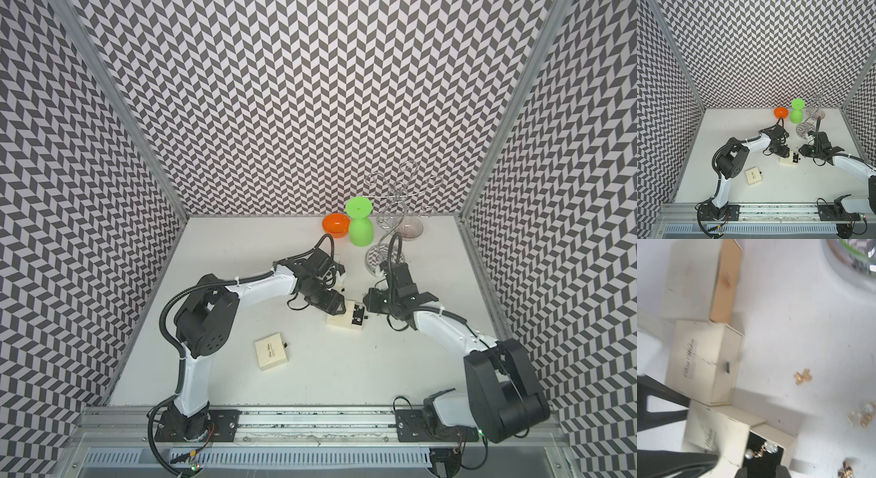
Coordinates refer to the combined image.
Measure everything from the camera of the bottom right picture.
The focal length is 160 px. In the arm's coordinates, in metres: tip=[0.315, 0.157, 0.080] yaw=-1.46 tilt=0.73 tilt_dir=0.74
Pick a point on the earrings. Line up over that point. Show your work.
Earrings: at (768, 448)
Spot straight below the gripper: (782, 447)
Gap right in the picture ≈ -0.012 m
Gap up in the picture ≈ -0.002 m
Picture right, in the arm's axes = (cos(yaw), sin(yaw)) = (cos(-1.46), sin(-1.46)) = (0.111, -0.994)
Picture up, in the arm's axes = (-sin(yaw), cos(yaw)) = (0.994, 0.111)
Move = gap right * picture right + gap up * picture up = -0.012 * (0.111, -0.994) + (-0.002) * (0.994, 0.111) = (-0.003, 0.012) m
Target = tip + move = (0.315, 0.157) + (-0.003, 0.012) = (0.312, 0.169) m
Length of the move = sqrt((-0.003)^2 + 0.012^2) = 0.012 m
Already lined up (within 0.02 m)? 0.012 < 0.02, so yes
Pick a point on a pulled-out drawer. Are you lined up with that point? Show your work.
Pulled-out drawer: at (781, 434)
Spot straight below the gripper: (782, 447)
Gap right in the picture ≈ -0.002 m
Gap up in the picture ≈ 0.009 m
Picture right, in the arm's axes = (cos(yaw), sin(yaw)) = (cos(-1.46), sin(-1.46)) = (0.111, -0.994)
Picture up, in the arm's axes = (-sin(yaw), cos(yaw)) = (0.994, 0.111)
Move = gap right * picture right + gap up * picture up = -0.002 * (0.111, -0.994) + 0.009 * (0.994, 0.111) = (0.009, 0.003) m
Target = tip + move = (0.315, 0.157) + (0.009, 0.003) = (0.324, 0.160) m
Length of the move = sqrt(0.009^2 + 0.003^2) = 0.009 m
Lined up (within 0.02 m)? 0.009 < 0.02, so yes
